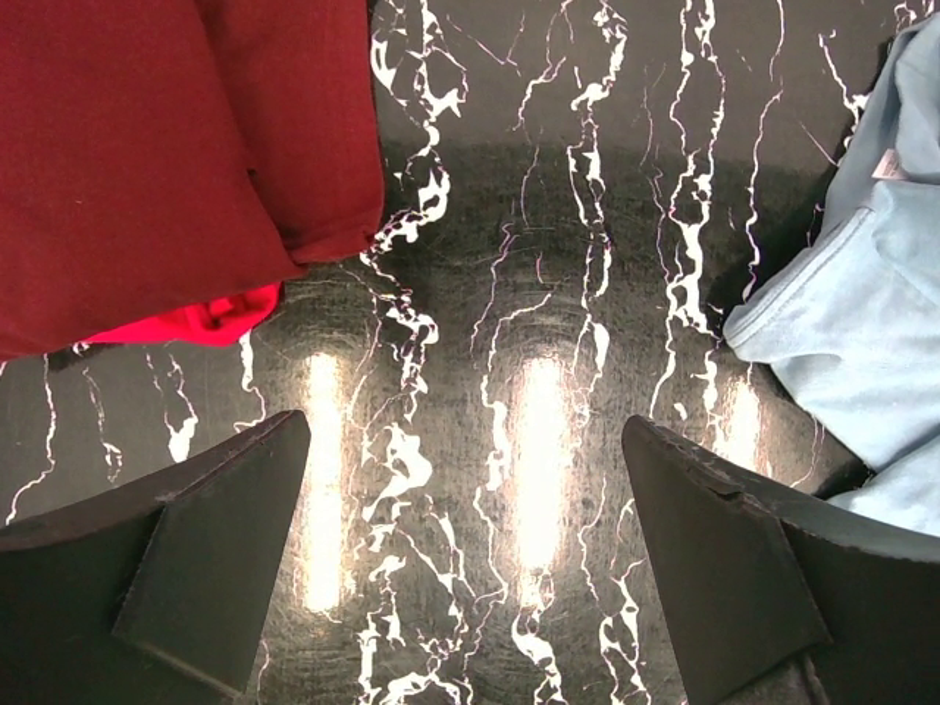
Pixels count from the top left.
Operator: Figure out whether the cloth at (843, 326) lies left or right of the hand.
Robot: Right, as far as I can tell.
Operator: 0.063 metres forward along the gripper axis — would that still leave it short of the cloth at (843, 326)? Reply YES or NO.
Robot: YES
